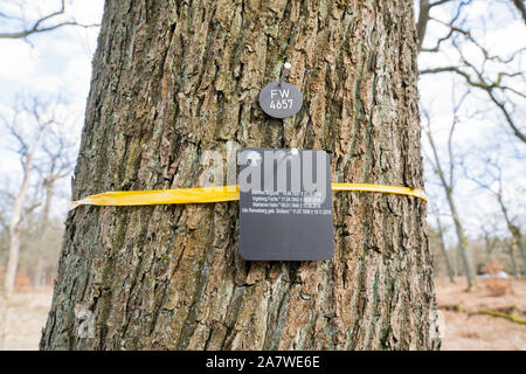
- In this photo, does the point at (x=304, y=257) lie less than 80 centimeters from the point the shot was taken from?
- yes
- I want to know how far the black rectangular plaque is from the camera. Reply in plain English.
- Around 44.9 centimeters.
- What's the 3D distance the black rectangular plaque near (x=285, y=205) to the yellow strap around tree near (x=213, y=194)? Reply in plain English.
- About 8.0 centimeters, straight-line.
